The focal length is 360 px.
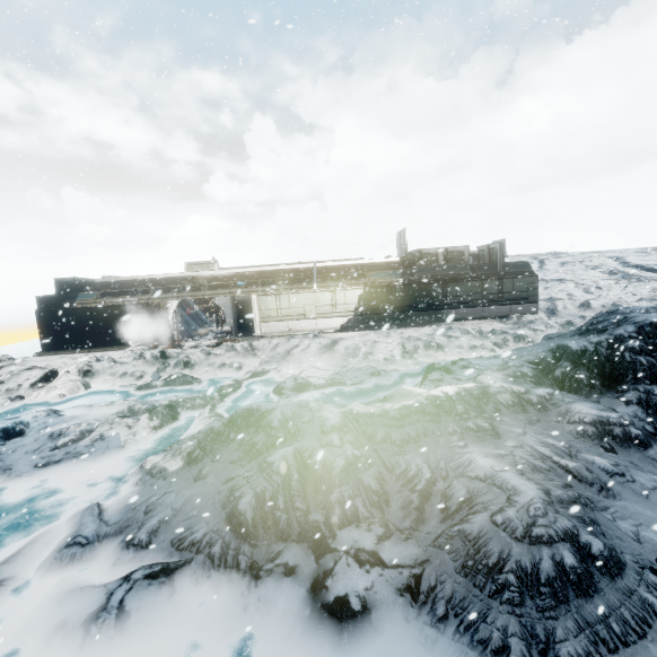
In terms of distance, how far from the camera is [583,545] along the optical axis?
5059 mm

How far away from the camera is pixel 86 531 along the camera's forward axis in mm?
6977

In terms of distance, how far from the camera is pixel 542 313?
2344cm

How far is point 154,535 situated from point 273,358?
1320cm

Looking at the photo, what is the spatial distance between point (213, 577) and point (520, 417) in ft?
24.3

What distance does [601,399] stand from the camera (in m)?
10.4

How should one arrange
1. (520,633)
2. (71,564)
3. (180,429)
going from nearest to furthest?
(520,633)
(71,564)
(180,429)

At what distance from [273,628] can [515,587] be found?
3.25m

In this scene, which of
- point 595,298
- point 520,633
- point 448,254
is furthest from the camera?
point 595,298

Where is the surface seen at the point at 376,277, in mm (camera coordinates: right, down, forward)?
(3193, -3402, 23834)

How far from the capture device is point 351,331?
23527 mm

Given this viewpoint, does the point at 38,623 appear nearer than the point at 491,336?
Yes

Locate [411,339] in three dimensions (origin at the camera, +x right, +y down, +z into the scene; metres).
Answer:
(4.62, 0.59, 20.01)

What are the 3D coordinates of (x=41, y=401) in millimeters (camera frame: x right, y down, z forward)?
(-12948, 3282, 16442)

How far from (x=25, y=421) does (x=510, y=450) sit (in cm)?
1573

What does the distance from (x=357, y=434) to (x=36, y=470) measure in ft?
28.4

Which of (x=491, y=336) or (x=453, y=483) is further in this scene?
(x=491, y=336)

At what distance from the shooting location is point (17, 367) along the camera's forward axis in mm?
19591

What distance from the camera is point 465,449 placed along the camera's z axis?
7.40m

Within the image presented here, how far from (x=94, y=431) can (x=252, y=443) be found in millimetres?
6726

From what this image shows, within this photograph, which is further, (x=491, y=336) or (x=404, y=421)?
(x=491, y=336)

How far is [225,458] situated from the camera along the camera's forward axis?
8228mm

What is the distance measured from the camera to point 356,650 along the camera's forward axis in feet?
15.2
